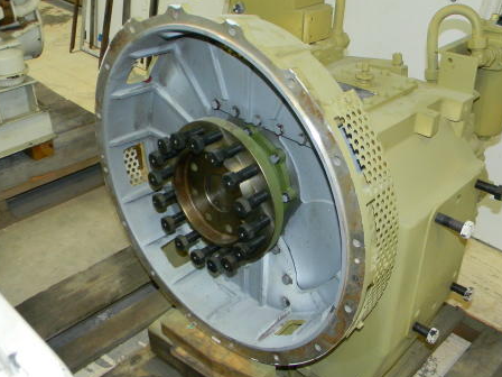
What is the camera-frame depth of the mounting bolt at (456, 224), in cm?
123.9
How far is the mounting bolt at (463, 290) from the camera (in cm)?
156.7
